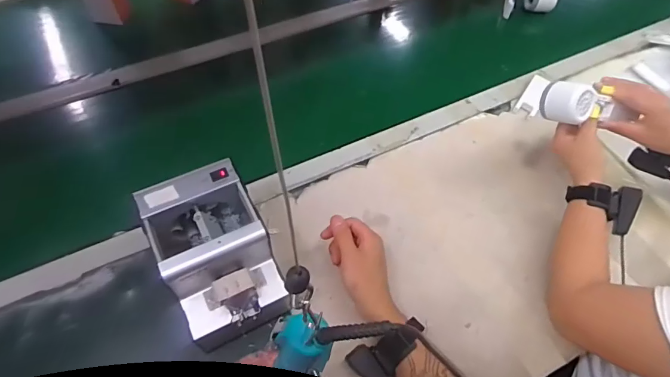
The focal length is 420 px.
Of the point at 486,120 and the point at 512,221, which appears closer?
the point at 512,221

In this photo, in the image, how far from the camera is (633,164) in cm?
69.0

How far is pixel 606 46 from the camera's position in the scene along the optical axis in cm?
87.4

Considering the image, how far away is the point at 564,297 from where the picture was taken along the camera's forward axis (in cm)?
57.0

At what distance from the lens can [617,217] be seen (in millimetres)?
603

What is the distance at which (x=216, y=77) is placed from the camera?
3.563 feet

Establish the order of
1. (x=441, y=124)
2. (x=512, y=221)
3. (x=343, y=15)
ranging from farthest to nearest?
(x=343, y=15) → (x=441, y=124) → (x=512, y=221)

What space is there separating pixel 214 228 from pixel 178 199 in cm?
5.7

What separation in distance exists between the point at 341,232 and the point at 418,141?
0.262 metres

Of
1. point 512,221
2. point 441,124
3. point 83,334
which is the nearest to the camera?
point 83,334

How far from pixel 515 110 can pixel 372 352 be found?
0.516 m

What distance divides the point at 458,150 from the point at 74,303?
62.2cm

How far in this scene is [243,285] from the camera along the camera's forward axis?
0.502m

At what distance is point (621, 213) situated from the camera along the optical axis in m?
0.600

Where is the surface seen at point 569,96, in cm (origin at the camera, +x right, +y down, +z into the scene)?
(32.6, -12.7, 58.9)

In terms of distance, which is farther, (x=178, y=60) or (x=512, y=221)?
(x=178, y=60)

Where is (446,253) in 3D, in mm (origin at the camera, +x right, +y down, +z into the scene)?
(170, 98, 642)

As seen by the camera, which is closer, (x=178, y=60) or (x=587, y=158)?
(x=587, y=158)

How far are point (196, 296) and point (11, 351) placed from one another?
0.850 feet

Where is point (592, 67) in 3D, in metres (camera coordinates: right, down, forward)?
(0.506, -0.238, 0.833)

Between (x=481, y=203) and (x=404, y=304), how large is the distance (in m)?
0.214

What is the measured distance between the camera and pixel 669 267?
0.624 m

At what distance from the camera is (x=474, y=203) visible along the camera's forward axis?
2.235 ft
